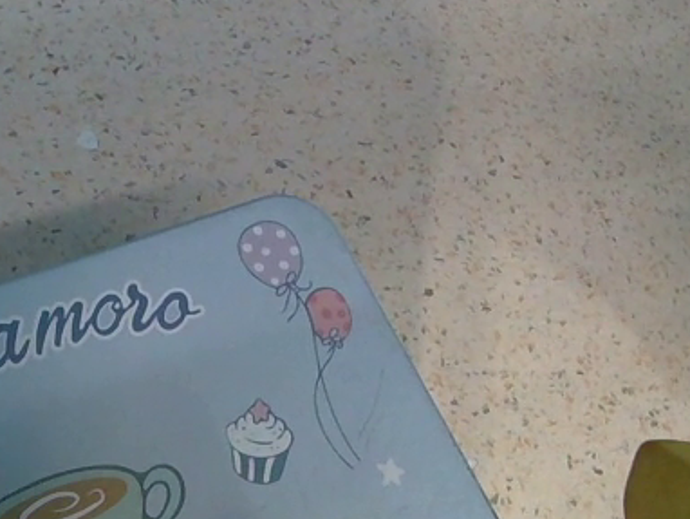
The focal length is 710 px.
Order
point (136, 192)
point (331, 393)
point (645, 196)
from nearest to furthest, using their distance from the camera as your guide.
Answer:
point (331, 393)
point (136, 192)
point (645, 196)

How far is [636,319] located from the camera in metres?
0.308

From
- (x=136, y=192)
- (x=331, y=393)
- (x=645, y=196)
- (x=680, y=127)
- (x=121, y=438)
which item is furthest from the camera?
(x=680, y=127)

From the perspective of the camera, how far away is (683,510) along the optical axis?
8.9 centimetres

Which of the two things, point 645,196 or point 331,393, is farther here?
point 645,196

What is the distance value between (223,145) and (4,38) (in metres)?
0.091

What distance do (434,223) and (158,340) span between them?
0.162 m

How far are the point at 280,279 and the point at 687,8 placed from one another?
37.5cm

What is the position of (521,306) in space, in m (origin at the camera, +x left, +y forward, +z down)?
(-0.068, 0.287, 0.018)

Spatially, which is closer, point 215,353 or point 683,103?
point 215,353

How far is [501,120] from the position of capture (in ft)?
1.076

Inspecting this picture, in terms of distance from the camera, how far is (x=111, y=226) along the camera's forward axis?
0.766ft

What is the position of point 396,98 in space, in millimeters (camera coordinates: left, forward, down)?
(-22, 309, -71)

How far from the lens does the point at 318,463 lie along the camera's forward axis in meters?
0.151

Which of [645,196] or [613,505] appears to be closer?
[613,505]

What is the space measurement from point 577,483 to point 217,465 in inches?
6.51

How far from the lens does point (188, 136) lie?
260 millimetres

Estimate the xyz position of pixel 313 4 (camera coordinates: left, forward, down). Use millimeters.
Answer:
(15, 315, -116)

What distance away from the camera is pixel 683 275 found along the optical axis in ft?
1.080

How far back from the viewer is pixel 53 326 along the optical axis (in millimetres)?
140

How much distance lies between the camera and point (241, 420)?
14.8cm

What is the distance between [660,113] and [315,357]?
11.38 inches

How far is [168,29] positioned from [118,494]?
0.664 ft
